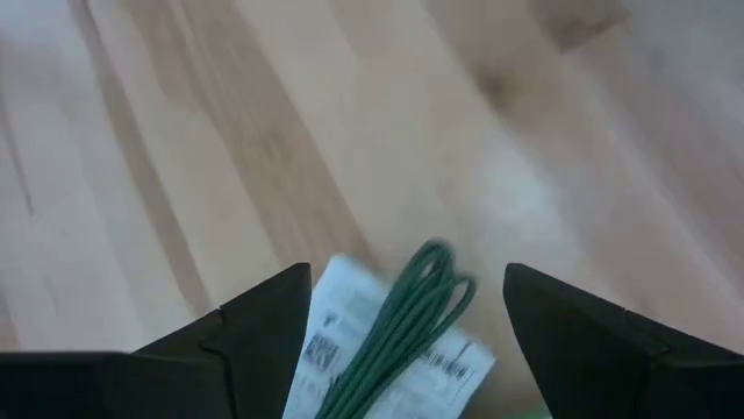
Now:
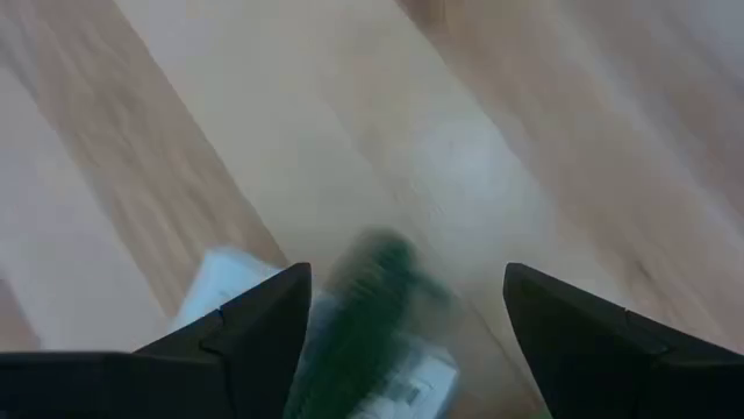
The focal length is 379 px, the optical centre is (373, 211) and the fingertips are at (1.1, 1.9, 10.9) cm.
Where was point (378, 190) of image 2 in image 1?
[446, 219]
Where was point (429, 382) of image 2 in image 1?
[471, 366]
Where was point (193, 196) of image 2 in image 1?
[318, 215]
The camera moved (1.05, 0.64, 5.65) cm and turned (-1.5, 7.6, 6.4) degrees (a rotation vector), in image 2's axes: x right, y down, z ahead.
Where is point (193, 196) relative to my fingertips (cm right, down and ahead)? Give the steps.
In image 1: (318, 215)
Lens distortion: small
With the camera's turn undone = (318, 215) rotated by (1.5, -7.6, -6.4) degrees = (266, 214)
Disparity in x = 266 - 193 = 73 px
Pixels from centre = 266 - 373 = -107 px
Depth = (focal length * move right - pixels from centre * move ahead) / disparity = (379 * 1.05 - (-107) * 5.65) / 73 = (397.95 - (-604.55)) / 73 = 1002.5 / 73 = 13.7 cm
Right of the camera = (x - centre x) * depth / focal length = (193 - 373) * 13.7 / 379 = -6.5 cm
Down from the camera = (y - centre y) * depth / focal length = (196 - 211) * 13.7 / 379 = -0.5 cm
Offset = (right, down, depth) - fingertips = (-6.5, -0.5, 13.7) - (1.1, 1.9, 10.9) = (-7.6, -2.4, 2.8) cm
Between the fingers? no
